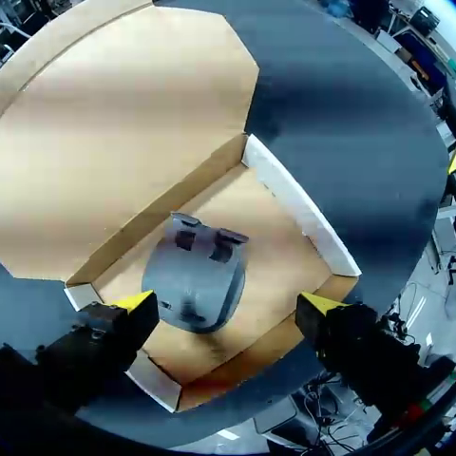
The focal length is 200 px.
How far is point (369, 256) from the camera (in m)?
0.170
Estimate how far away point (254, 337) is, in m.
0.153
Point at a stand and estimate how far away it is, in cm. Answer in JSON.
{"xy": [196, 283], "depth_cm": 13.7}
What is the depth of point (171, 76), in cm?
9.9
